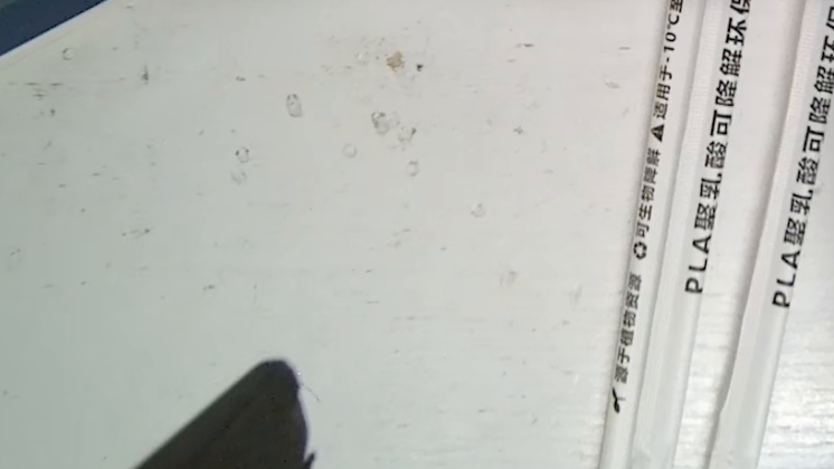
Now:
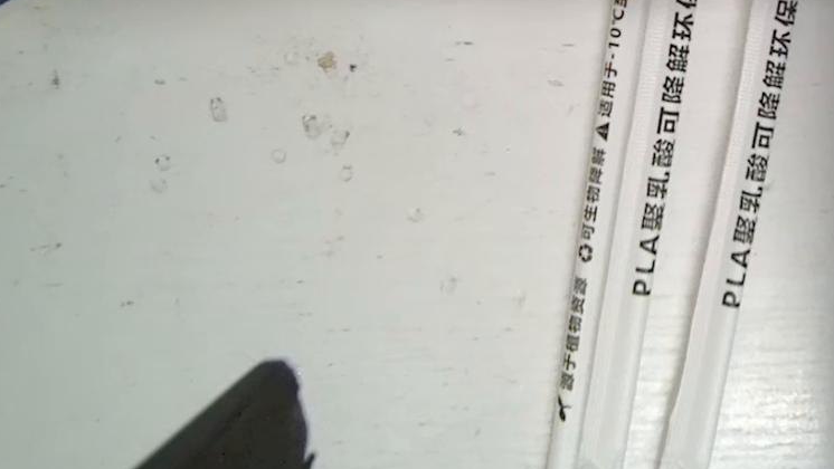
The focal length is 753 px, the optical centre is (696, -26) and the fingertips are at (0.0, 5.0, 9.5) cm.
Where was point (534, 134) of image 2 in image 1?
[592, 133]
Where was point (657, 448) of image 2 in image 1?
[708, 442]
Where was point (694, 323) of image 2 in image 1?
[745, 321]
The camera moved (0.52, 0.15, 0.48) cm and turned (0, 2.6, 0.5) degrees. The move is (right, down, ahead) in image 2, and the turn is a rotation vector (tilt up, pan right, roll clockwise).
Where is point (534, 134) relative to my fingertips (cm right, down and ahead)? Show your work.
In image 1: (592, 133)
Lens distortion: small
Without the rotation = (592, 133) rotated by (0, -2.6, -0.5) degrees = (558, 135)
Shift in x = 558 − 534 = 24 px
Pixels from centre = 558 − 696 = -138 px
Depth = (focal length × move right − pixels from centre × move ahead) ÷ shift = (753 × 0.52 − (-138) × 0.48) ÷ 24 = (391.56 − (-66.24)) ÷ 24 = 457.8 ÷ 24 = 19.1 cm
Right of the camera ≈ -4.1 cm
Down from the camera ≈ 3.8 cm
Offset = (right, down, depth) − fingertips = (-4.1, 3.8, 19.1) − (0.0, 5.0, 9.5) = (-4.1, -1.2, 9.6) cm
Between the fingers? no
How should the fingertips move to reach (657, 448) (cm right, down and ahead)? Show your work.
In image 1: (708, 442)
Lens distortion: small
Without the rotation = (708, 442) rotated by (0, -2.6, -0.5) degrees = (678, 442)
Shift in x = 678 − 657 = 21 px
Pixels from centre = 678 − 696 = -18 px
Depth = (focal length × move right − pixels from centre × move ahead) ÷ shift = (753 × 0.52 − (-18) × 0.48) ÷ 21 = (391.56 − (-8.64)) ÷ 21 = 400.2 ÷ 21 = 19.1 cm
Right of the camera ≈ -1.0 cm
Down from the camera ≈ 11.3 cm
Offset = (right, down, depth) − fingertips = (-1.0, 11.3, 19.1) − (0.0, 5.0, 9.5) = (-1.0, 6.3, 9.6) cm
Between the fingers? no
